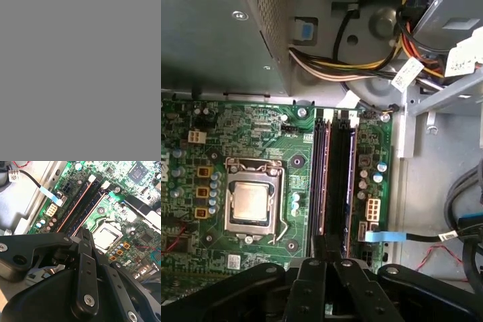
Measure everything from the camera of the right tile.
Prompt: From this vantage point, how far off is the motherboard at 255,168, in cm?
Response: 23.1 cm.

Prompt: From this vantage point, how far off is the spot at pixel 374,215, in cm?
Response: 22.4 cm.

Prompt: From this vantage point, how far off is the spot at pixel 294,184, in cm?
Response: 23.5 cm.

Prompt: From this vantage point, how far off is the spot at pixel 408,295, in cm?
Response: 10.2 cm.

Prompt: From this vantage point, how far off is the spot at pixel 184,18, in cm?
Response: 10.9 cm.

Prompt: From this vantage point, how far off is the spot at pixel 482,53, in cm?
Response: 12.2 cm.

